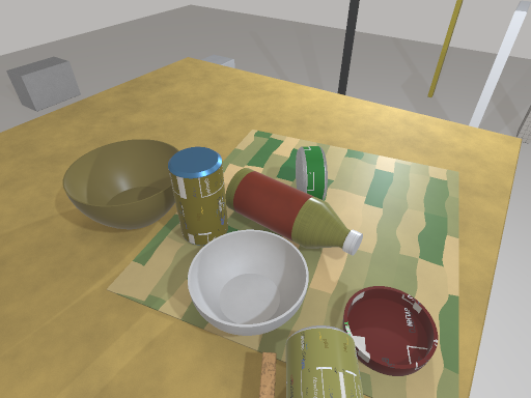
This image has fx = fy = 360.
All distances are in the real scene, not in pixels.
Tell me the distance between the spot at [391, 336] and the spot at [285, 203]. ~19.6 centimetres.
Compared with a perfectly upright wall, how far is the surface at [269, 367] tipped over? ~89°.
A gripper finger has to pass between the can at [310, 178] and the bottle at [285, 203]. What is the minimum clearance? ~0.9 centimetres.
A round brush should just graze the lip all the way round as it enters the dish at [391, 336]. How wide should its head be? ~8.8 centimetres.
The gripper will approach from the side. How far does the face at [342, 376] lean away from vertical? ~68°.
